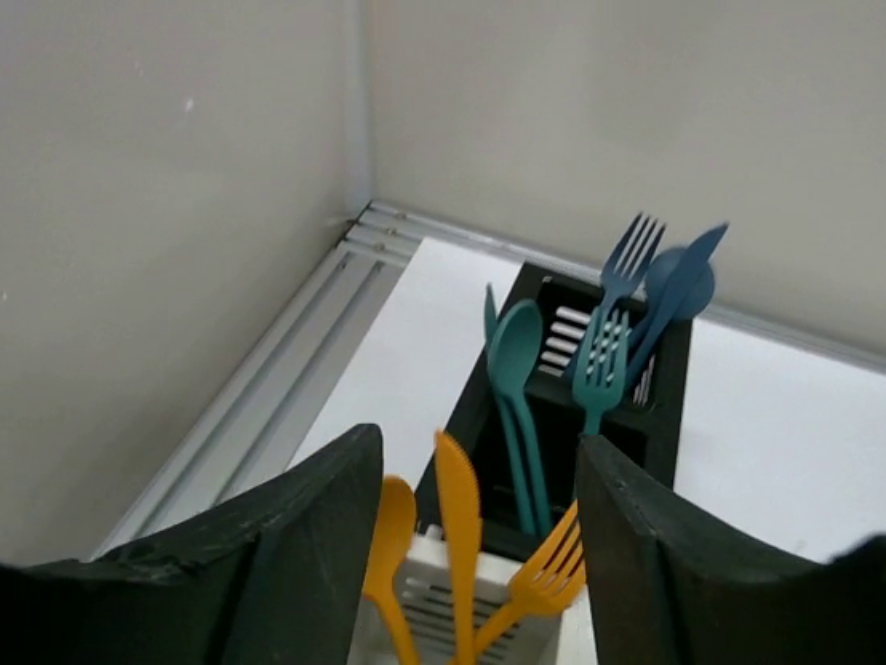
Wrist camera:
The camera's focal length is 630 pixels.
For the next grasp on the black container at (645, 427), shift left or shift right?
Aligning the TCP with the black container at (645, 427) requires a shift to the right.
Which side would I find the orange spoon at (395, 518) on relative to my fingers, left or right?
To line up with the orange spoon at (395, 518), the gripper must shift left.
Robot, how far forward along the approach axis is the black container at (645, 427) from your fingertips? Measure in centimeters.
Ignoring sideways offset, the black container at (645, 427) is ahead of the fingertips along the tool axis by 9.1 cm.
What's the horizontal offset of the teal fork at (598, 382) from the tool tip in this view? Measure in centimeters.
With respect to the gripper tips, the lateral displacement of the teal fork at (598, 382) is 5.0 cm to the right.
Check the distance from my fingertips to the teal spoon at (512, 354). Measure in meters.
The gap from the gripper tips to the teal spoon at (512, 354) is around 0.141 m.
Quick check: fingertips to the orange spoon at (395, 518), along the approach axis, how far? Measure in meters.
Along the gripper's pointing direction, the orange spoon at (395, 518) lies ahead of the fingertips by 0.019 m.
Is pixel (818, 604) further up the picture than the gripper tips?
No.
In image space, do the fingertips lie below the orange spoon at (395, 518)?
No.
